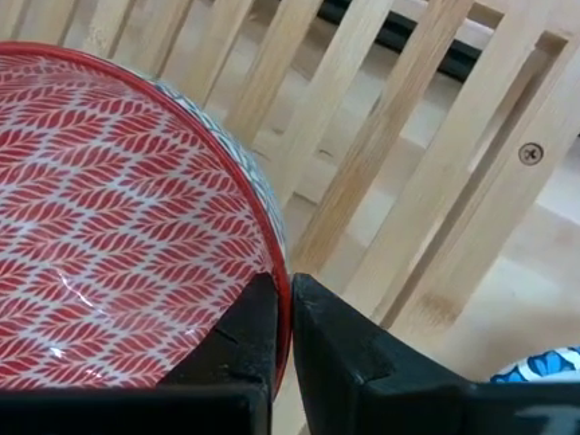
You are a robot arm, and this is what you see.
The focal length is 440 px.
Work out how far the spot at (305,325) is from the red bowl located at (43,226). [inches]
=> 3.7 in or so.
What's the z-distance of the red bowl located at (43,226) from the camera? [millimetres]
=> About 131 mm from the camera.
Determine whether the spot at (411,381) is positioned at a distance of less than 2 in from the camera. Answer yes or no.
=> No.
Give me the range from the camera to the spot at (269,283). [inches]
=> 3.9 in or so.
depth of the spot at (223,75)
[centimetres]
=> It's 20.0 cm away.
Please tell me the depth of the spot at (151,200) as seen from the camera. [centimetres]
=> Depth: 13.0 cm.
